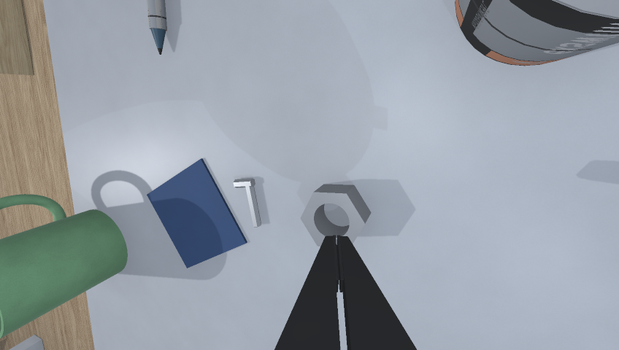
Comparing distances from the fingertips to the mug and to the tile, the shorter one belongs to the tile.
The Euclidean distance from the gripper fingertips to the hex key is 115 millimetres.
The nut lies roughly 58 millimetres from the fingertips.
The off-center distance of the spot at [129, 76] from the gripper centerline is 171 millimetres to the left.
